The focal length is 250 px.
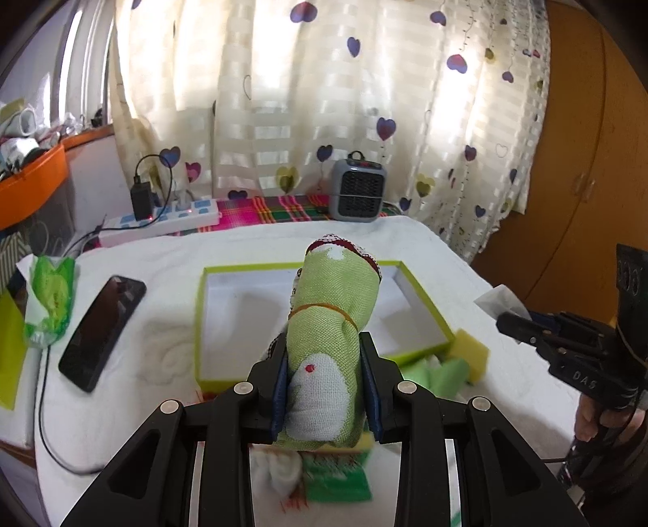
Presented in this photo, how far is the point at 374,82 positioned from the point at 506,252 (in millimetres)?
889

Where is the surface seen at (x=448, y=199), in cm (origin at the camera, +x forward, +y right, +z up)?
(83.8, 47.9, 29.1)

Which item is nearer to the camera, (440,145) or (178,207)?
(178,207)

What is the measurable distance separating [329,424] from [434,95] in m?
0.679

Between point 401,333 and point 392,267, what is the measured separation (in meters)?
0.107

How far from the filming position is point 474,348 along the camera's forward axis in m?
0.252

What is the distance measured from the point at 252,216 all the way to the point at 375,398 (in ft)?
1.540

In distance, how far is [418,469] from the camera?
4.2 centimetres

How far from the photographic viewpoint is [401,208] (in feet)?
2.249

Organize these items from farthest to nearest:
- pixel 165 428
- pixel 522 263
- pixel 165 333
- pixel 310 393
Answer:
pixel 522 263
pixel 165 333
pixel 310 393
pixel 165 428

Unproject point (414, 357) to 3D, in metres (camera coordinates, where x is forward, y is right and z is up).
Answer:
(0.240, 0.096, -0.086)

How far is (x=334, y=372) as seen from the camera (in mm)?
86

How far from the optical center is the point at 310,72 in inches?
15.47

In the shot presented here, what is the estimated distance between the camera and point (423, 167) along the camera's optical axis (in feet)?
2.181

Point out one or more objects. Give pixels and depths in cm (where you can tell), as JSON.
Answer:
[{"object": "black phone", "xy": [103, 330]}, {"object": "grey fan heater", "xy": [359, 191], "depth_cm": 48.0}, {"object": "green tissue pack", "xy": [51, 300]}, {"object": "power strip", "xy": [162, 221], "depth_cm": 38.3}, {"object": "yellow sponge", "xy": [472, 353], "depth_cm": 24.7}]

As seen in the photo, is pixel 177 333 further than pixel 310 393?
Yes

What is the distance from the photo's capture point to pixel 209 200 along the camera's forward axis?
1.523 ft

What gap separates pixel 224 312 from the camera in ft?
0.894
